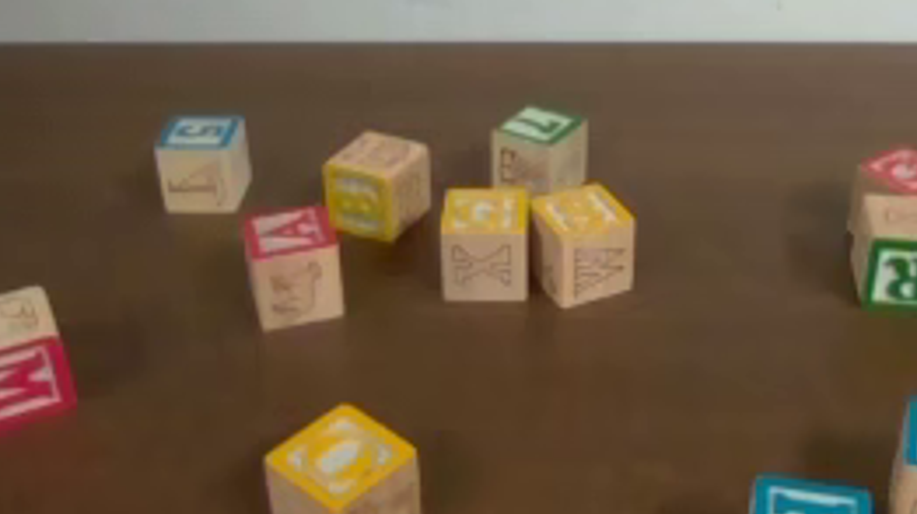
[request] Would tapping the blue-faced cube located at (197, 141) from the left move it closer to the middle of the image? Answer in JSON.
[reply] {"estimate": "yes"}
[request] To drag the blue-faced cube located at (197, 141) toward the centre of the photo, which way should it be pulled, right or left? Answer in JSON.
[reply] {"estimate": "right"}
